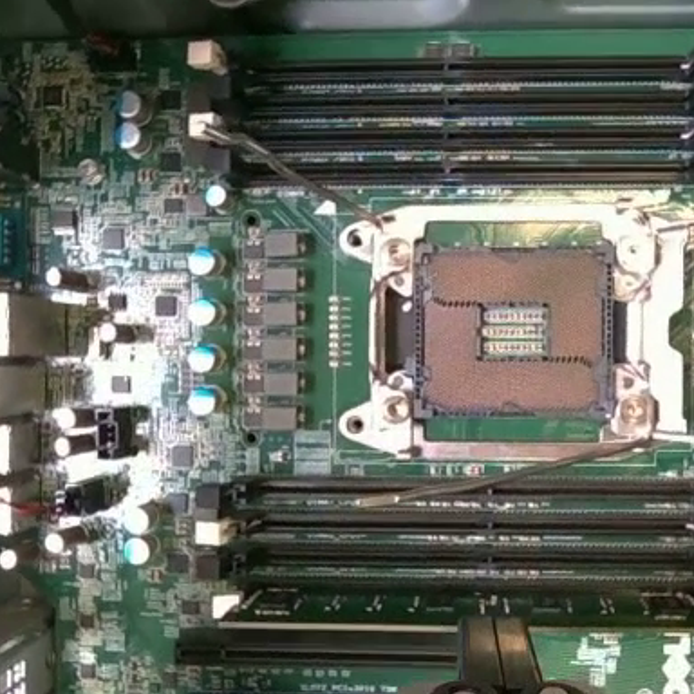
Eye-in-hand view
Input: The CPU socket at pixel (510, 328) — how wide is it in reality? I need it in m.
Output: 0.058m
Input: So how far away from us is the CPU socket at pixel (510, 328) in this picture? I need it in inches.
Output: 8.4in
